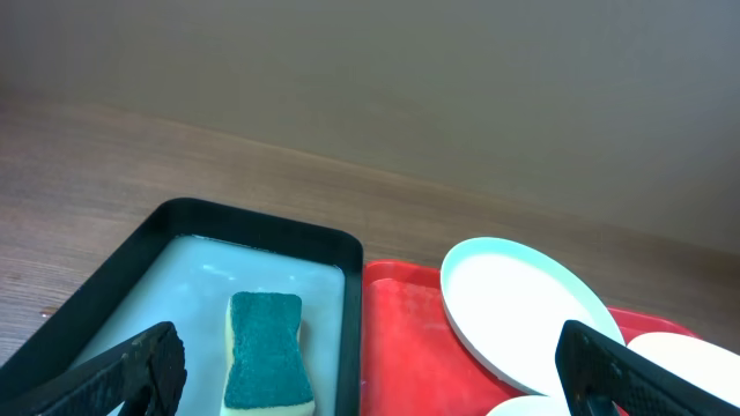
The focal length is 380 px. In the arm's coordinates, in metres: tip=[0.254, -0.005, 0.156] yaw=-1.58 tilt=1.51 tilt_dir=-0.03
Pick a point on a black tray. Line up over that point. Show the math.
Black tray: pixel (186, 217)
Going straight down, the gripper lands: below the image
Offset right in the image: about -0.140 m
Offset up in the image: about 0.238 m
Image right, in the arm's axes = (cos(yaw), sin(yaw)) = (cos(-1.58), sin(-1.58)) = (-0.009, -1.000)
Image up, in the arm's axes = (-sin(yaw), cos(yaw)) = (1.000, -0.009)
Move = offset right * image right + offset up * image up = -0.140 * (-0.009, -1.000) + 0.238 * (1.000, -0.009) = (0.239, 0.138) m
Goal = tip + move = (0.254, -0.005) + (0.239, 0.138) = (0.493, 0.133) m
Distance to move = sqrt(0.239^2 + 0.138^2) = 0.276 m
Lined up before the move (within 0.02 m)? 0.276 >= 0.02, so no
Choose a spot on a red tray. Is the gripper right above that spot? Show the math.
Red tray: pixel (424, 379)
Going straight down, the gripper lands: below the image
Offset right in the image: about 0.092 m
Offset up in the image: about 0.125 m
Image right, in the arm's axes = (cos(yaw), sin(yaw)) = (cos(-1.58), sin(-1.58)) = (-0.009, -1.000)
Image up, in the arm's axes = (-sin(yaw), cos(yaw)) = (1.000, -0.009)
Move = offset right * image right + offset up * image up = 0.092 * (-0.009, -1.000) + 0.125 * (1.000, -0.009) = (0.124, -0.093) m
Goal = tip + move = (0.254, -0.005) + (0.124, -0.093) = (0.378, -0.098) m
Distance to move = sqrt(0.124^2 + (-0.093)^2) = 0.155 m
Lined up (within 0.02 m)? 0.155 >= 0.02, so no
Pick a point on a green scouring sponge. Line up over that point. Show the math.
Green scouring sponge: pixel (268, 386)
Going straight down, the gripper lands: below the image
Offset right in the image: about -0.025 m
Offset up in the image: about 0.078 m
Image right, in the arm's axes = (cos(yaw), sin(yaw)) = (cos(-1.58), sin(-1.58)) = (-0.009, -1.000)
Image up, in the arm's axes = (-sin(yaw), cos(yaw)) = (1.000, -0.009)
Move = offset right * image right + offset up * image up = -0.025 * (-0.009, -1.000) + 0.078 * (1.000, -0.009) = (0.078, 0.024) m
Goal = tip + move = (0.254, -0.005) + (0.078, 0.024) = (0.332, 0.019) m
Distance to move = sqrt(0.078^2 + 0.024^2) = 0.082 m
Lined up before the move (within 0.02 m)? 0.082 >= 0.02, so no
